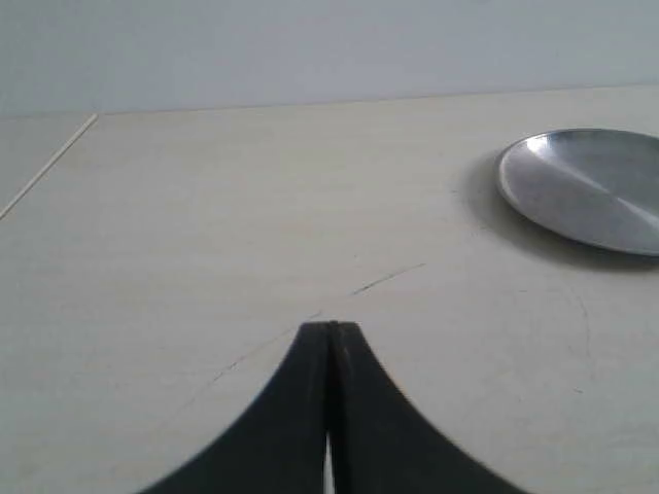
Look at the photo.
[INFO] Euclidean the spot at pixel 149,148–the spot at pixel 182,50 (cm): 14
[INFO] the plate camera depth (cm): 46
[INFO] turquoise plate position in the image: No turquoise plate in view.
